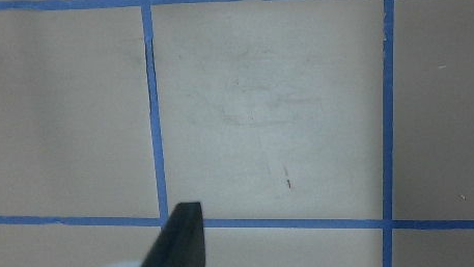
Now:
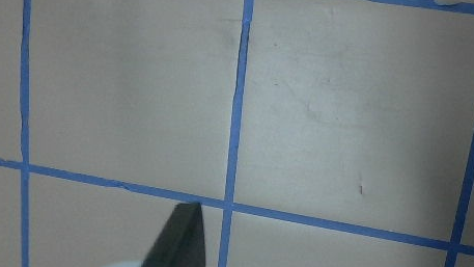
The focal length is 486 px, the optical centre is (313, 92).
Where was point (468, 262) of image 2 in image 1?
[403, 236]
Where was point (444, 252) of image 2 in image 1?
[379, 231]
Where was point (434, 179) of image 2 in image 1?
[355, 161]
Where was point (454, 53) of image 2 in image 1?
[350, 37]
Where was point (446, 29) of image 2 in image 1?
[338, 15]
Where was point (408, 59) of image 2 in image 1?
[308, 50]
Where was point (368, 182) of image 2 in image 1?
[294, 175]
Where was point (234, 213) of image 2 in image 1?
hidden
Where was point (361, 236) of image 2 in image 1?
[297, 229]
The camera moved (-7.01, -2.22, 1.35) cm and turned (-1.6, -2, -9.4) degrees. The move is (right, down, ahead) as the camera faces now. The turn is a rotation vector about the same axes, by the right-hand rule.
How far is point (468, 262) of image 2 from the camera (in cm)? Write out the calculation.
Match in image 1: (403, 236)
Lens distortion: small
Corrected for the turn = (403, 236) rotated by (1.6, 2, 9.4) degrees = (396, 236)
Disparity in x = 396 - 468 = -72 px
Pixels from centre = 396 - 313 = 83 px
Depth = (focal length * move right - pixels from centre * move ahead) / disparity = (486 * (-7.01) - 83 * 1.35) / (-72) = (-3406.86 - 112.05) / (-72) = -3518.91 / (-72) = 48.9 cm
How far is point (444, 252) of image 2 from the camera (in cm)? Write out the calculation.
Match in image 1: (379, 231)
Lens distortion: small
Corrected for the turn = (379, 231) rotated by (1.6, 2, 9.4) degrees = (373, 227)
Disparity in x = 373 - 444 = -71 px
Pixels from centre = 373 - 313 = 60 px
Depth = (focal length * move right - pixels from centre * move ahead) / disparity = (486 * (-7.01) - 60 * 1.35) / (-71) = (-3406.86 - 81) / (-71) = -3487.86 / (-71) = 49.1 cm
